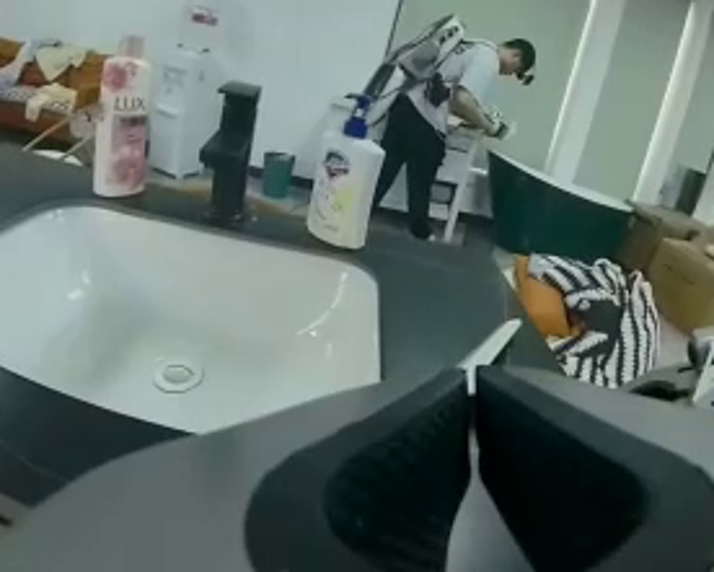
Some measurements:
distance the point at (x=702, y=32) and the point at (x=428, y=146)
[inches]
111.9 inches
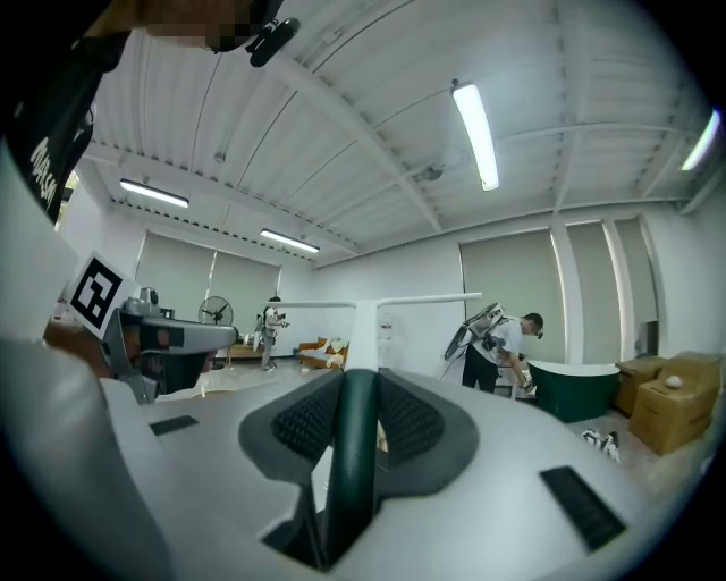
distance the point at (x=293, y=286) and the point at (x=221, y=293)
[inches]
73.1 inches
